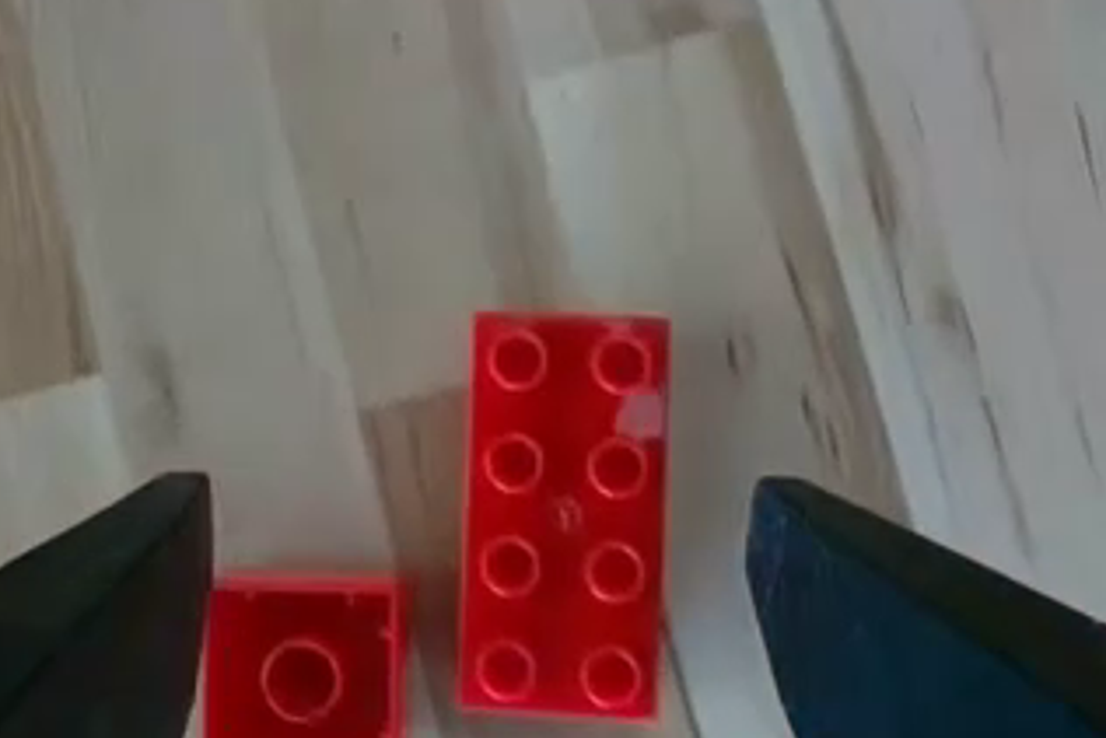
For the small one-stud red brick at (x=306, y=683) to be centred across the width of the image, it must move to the right.
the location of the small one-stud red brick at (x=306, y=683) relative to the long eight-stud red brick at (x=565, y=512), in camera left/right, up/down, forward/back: 4cm to the left, 3cm down and 0cm forward
